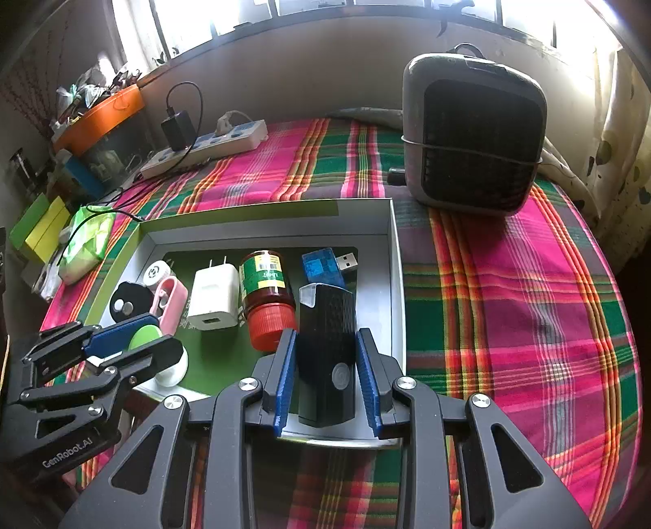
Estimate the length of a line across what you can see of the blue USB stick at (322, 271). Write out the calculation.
Physical size ≈ 2.0 cm
Edges: (306, 276), (338, 267)
Apparent size = sqrt((338 - 306)^2 + (276 - 267)^2) = 33 px
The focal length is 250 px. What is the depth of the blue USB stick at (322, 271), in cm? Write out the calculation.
Distance = focal length * physical size / apparent size = 250 * 2.0 / 33 = 15.2 cm
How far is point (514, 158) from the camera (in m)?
0.130
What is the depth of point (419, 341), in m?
0.136
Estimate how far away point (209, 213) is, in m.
0.186
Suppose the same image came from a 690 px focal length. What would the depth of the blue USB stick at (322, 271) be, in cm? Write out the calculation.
Distance = focal length * physical size / apparent size = 690 * 2.0 / 33 = 41.8 cm
